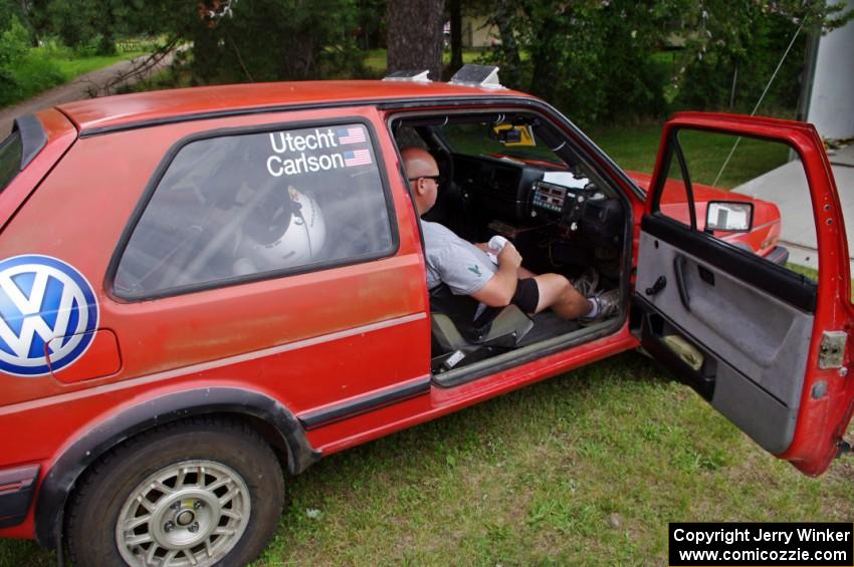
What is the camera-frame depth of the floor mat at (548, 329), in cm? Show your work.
Edges: (518, 344), (578, 325)
Real span across the line of sight ≈ 34.3 cm
Span in pixels = √((578 - 518)² + (344 - 325)²) = 63 px
Focal length ≈ 650 px
Depth = focal length · real span / span in pixels = 650 · 34.3 / 63 = 353.9 cm
